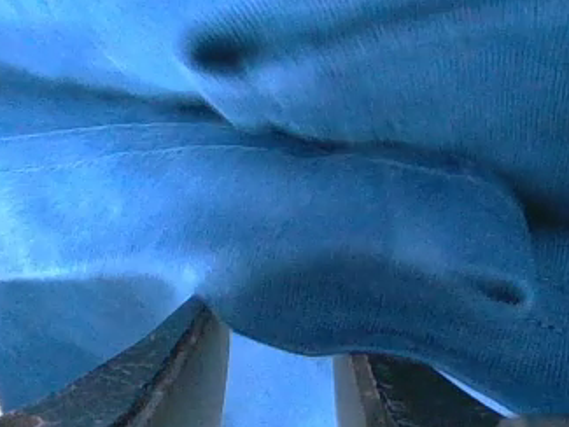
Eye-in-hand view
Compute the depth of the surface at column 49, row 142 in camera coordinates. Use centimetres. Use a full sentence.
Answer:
Looking through the camera, the surface at column 49, row 142 is about 14.0 centimetres away.
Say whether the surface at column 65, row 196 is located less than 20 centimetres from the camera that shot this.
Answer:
Yep
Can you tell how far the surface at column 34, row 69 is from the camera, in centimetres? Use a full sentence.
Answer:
The surface at column 34, row 69 has a depth from the camera of 14.4 centimetres.
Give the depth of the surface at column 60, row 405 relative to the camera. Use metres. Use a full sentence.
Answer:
The camera sees the surface at column 60, row 405 at a depth of 0.085 metres.
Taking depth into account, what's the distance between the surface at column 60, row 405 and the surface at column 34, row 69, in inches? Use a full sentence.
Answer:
The segment joining the surface at column 60, row 405 and the surface at column 34, row 69 has a length of 3.3 inches.
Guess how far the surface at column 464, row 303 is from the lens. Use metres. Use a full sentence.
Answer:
In camera coordinates, the surface at column 464, row 303 has a depth of 0.114 metres.
